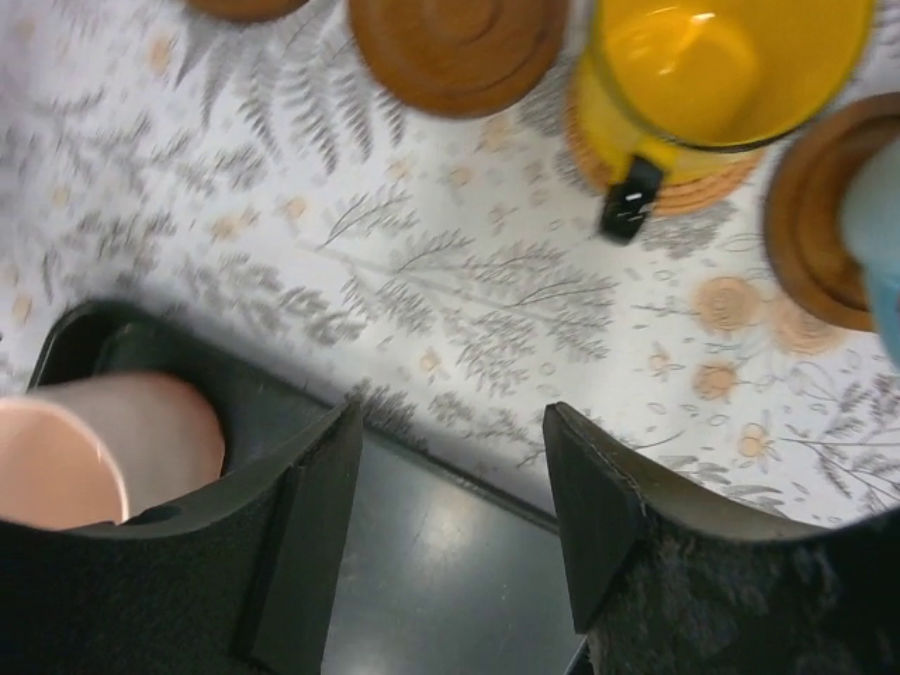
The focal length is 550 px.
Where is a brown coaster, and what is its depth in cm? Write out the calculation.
Position in the image: (452, 56)
Endpoints: (366, 59), (553, 59)
Apparent span = 553 - 366 = 187 px
True span: about 9.0 cm
Depth = focal length * true span / apparent span = 550 * 9.0 / 187 = 26.5 cm
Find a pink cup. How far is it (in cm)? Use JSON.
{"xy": [110, 446], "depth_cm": 21.8}
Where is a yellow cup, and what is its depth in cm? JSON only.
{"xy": [689, 85], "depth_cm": 25.3}
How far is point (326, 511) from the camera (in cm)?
10.9
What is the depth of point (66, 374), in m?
0.298
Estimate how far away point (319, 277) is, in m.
0.291
